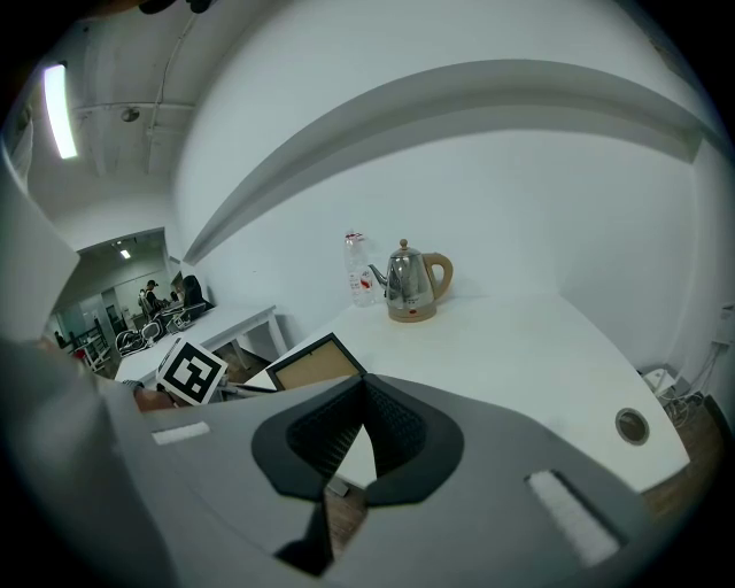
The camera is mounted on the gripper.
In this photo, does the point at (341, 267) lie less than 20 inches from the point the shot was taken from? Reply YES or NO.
NO
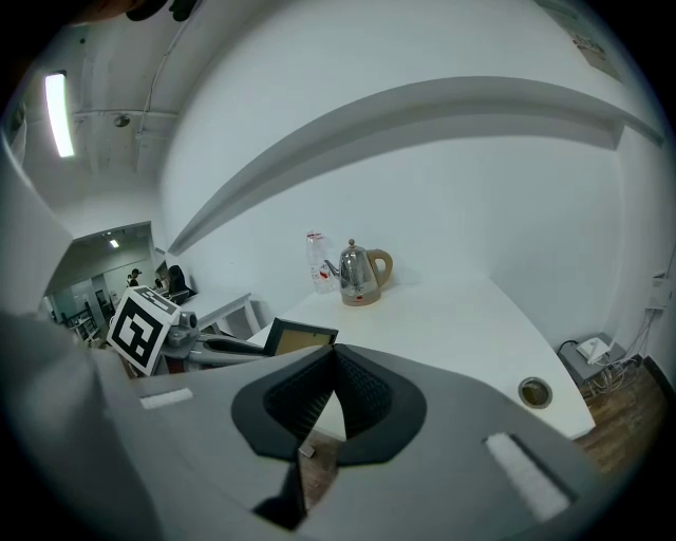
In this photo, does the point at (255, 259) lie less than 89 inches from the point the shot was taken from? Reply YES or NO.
YES
